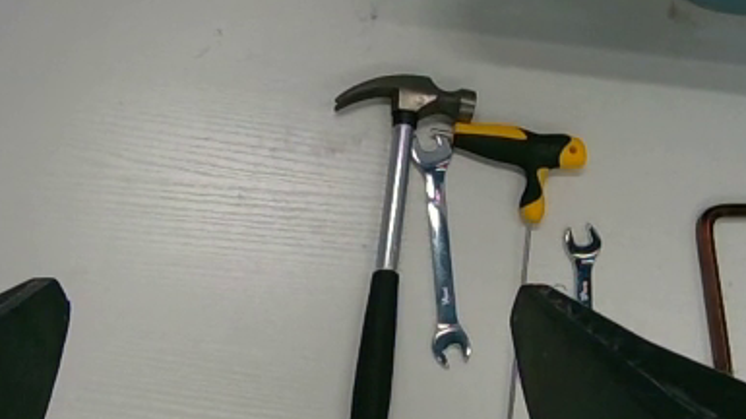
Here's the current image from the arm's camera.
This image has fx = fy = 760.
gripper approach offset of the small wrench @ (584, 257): 0.172 meters
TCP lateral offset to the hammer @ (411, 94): 0.059 meters to the right
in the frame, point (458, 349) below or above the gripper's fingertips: below
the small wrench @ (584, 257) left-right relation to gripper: right
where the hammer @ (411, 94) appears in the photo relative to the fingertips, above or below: above
